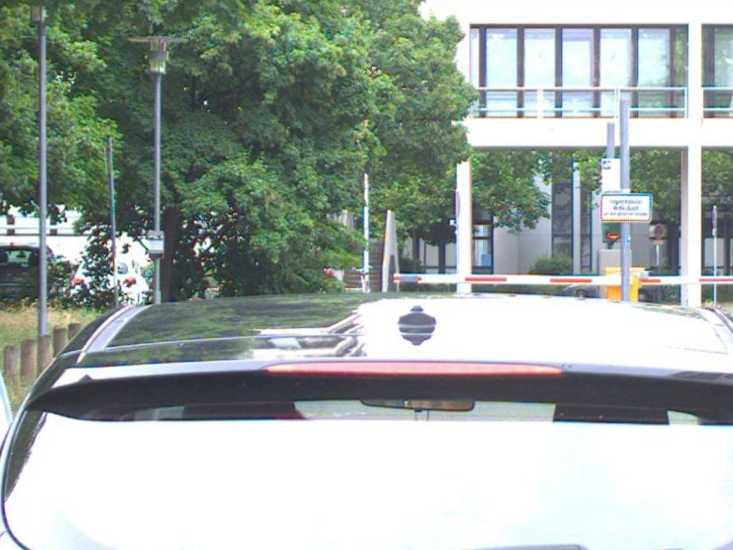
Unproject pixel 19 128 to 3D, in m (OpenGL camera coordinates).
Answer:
(-5.30, 2.22, -49.40)

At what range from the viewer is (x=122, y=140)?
49.9 meters

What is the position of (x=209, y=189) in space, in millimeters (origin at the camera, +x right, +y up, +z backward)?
(-2747, 1477, -56366)

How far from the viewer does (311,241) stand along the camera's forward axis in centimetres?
5662

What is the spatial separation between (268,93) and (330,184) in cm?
196

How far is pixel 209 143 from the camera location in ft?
187

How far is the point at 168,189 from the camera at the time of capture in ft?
187

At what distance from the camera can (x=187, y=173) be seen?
5699 cm

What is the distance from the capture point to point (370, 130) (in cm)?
5966

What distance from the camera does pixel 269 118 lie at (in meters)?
57.1

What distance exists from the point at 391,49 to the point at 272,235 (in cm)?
423

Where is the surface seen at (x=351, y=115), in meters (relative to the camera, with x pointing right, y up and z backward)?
(-0.26, 2.88, -58.62)

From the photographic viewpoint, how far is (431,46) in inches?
2524

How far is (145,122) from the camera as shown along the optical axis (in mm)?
57493
